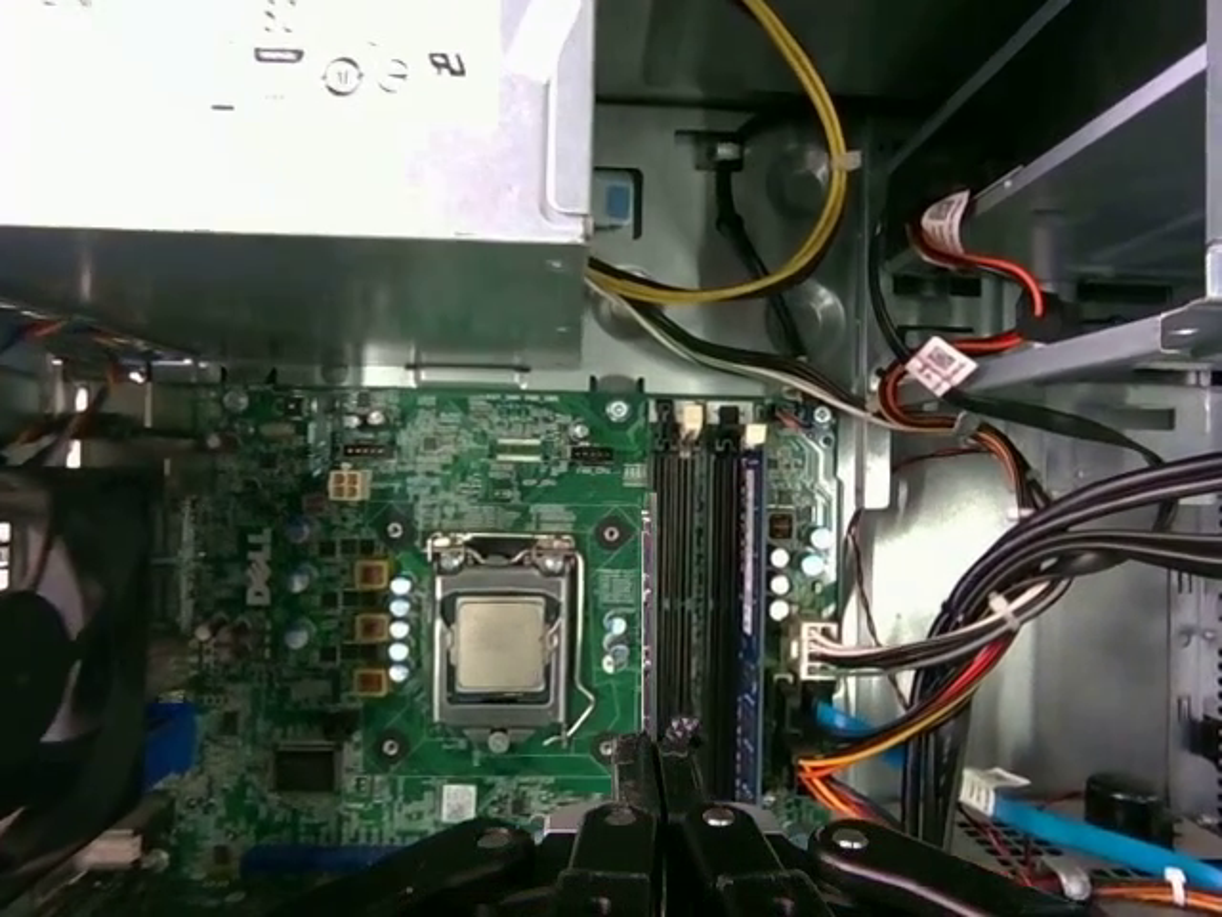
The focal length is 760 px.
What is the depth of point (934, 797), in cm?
21.8
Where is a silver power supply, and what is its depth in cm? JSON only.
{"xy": [287, 117], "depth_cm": 12.3}
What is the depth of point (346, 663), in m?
0.263
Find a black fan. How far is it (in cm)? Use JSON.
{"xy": [58, 650], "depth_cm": 17.5}
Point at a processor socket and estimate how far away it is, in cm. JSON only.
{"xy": [495, 642], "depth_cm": 25.9}
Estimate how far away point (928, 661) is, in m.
0.221
